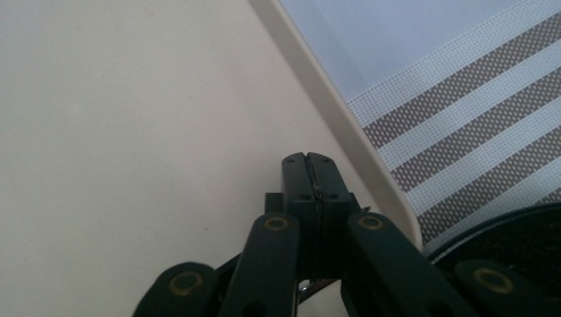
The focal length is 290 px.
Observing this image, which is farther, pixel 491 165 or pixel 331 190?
pixel 491 165

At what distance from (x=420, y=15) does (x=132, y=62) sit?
135 mm

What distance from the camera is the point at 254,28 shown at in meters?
0.129

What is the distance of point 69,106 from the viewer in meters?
0.124

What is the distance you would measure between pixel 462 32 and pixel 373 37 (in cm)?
4.3

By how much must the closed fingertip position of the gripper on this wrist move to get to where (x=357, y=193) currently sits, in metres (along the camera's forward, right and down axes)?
(0.009, 0.024, 0.008)

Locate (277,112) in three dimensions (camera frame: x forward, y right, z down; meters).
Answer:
(0.126, -0.001, -0.020)

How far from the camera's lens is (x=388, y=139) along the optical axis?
12.8cm

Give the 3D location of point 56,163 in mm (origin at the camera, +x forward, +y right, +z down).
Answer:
(121, -95, 2)

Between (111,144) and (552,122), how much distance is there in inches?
7.74

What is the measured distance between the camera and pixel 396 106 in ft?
0.427

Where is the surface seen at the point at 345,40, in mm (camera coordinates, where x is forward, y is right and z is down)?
(134, 31, -55)

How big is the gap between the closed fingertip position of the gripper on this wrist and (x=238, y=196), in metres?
0.029

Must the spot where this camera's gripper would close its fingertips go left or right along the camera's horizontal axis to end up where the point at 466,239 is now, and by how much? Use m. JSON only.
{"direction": "right", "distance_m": 0.051}

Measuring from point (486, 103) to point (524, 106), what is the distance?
1.8cm

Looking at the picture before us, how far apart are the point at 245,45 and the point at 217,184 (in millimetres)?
63

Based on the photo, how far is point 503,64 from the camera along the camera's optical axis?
0.439 ft

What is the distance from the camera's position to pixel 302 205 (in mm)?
75

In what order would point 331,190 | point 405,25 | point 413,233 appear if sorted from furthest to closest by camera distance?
point 405,25, point 413,233, point 331,190

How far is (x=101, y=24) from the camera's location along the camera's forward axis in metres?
0.128

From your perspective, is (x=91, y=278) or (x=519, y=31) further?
(x=519, y=31)

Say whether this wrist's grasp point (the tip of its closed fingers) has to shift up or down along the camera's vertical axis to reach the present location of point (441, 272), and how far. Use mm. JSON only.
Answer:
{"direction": "down", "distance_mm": 16}

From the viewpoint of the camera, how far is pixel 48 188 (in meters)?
0.120

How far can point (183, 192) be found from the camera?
4.77 inches

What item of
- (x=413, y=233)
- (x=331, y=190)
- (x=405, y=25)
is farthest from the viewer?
(x=405, y=25)

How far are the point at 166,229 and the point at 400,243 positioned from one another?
9.4cm

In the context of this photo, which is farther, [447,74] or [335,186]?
[447,74]
